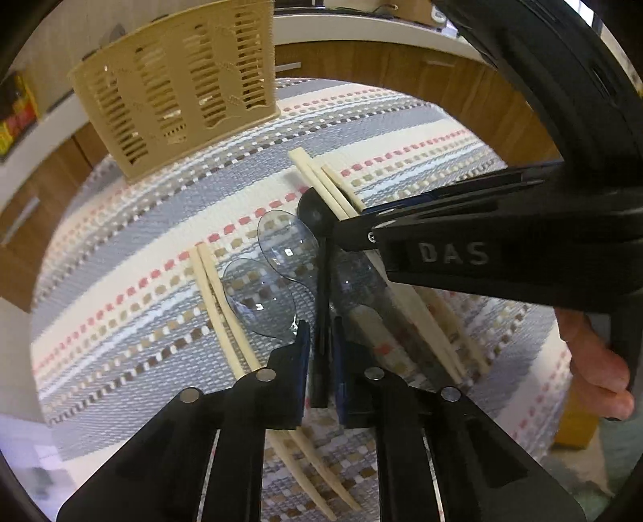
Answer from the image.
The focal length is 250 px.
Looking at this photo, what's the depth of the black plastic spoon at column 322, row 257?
about 15.1cm

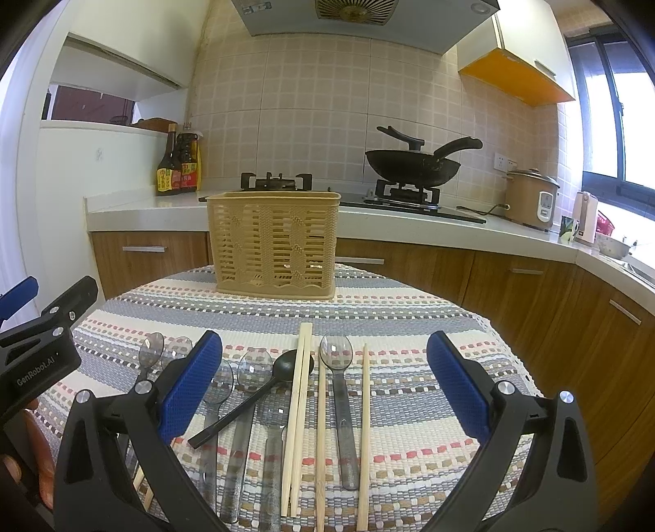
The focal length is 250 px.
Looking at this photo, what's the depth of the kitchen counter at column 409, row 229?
about 46.6cm

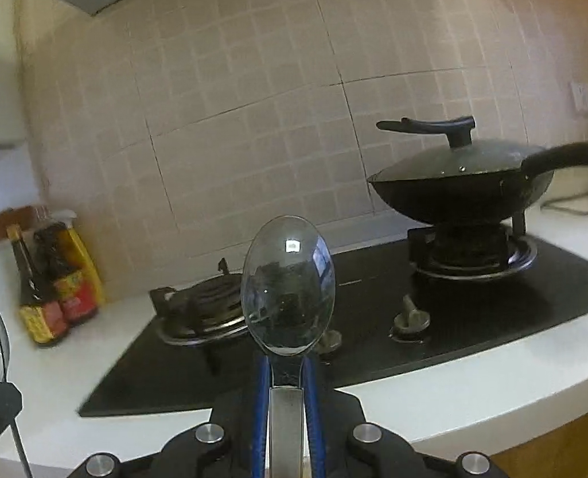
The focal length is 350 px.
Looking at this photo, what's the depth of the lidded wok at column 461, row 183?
about 38.5cm

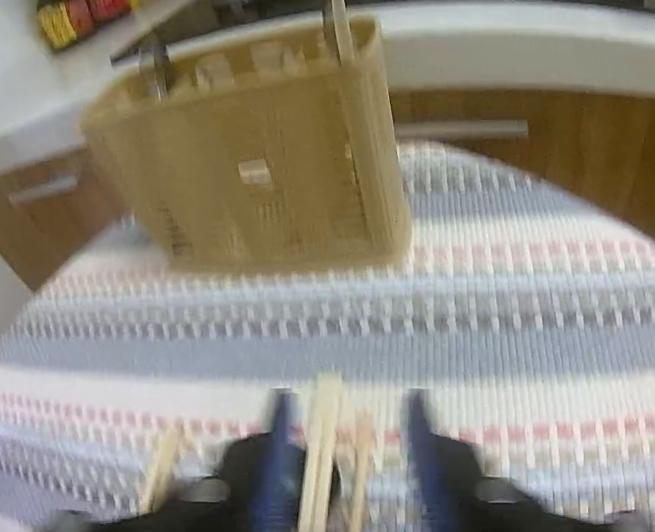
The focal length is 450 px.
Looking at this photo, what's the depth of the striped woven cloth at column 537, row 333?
about 23.5cm

